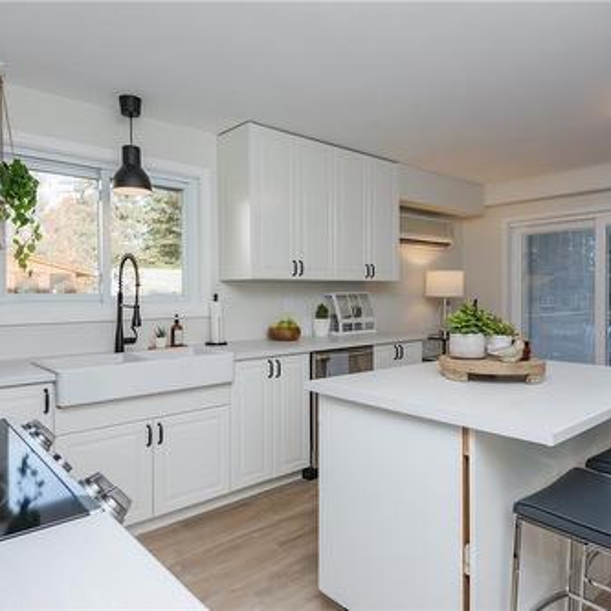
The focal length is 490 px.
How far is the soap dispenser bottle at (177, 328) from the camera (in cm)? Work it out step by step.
Endpoints: (176, 313), (176, 347)
Real size ≈ 21.7 cm
Size in pixels = 347 - 313 = 34 px
Depth = focal length * real size / size in pixels = 490 * 21.7 / 34 = 312.7 cm
